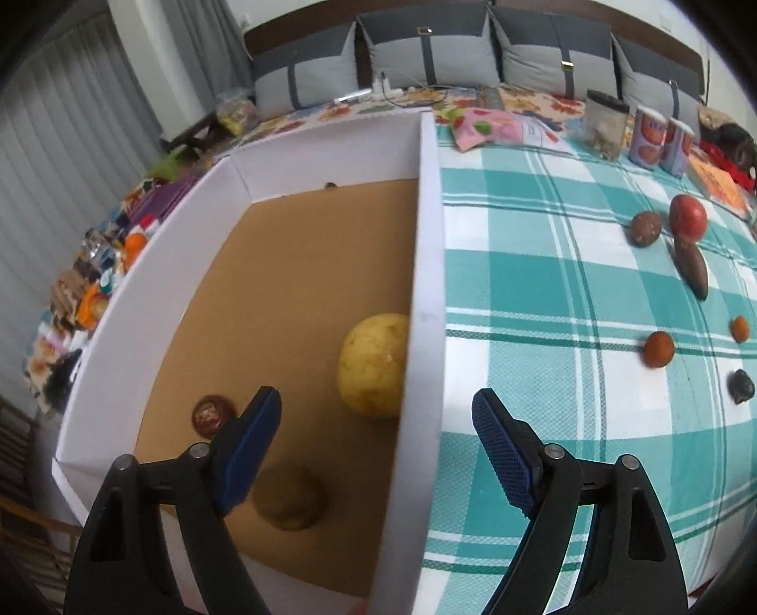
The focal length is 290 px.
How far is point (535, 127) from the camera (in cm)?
35.8
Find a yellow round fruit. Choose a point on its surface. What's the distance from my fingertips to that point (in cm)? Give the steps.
Where the fingertips would meet: pixel (374, 389), depth: about 13.1 cm
Yellow round fruit: pixel (374, 351), depth: about 15.8 cm
Forward = object depth - fingertip depth = 15.8 - 13.1 = 2.7 cm
Right of the fingertips: about 0.0 cm
Down from the fingertips: about -1.4 cm
Distance = sqrt(forward^2 + right^2 + down^2) = sqrt(2.7^2 + 0.0^2 + (-1.4)^2) = 3.0 cm
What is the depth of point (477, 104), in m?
0.746
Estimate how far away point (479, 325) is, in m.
0.231
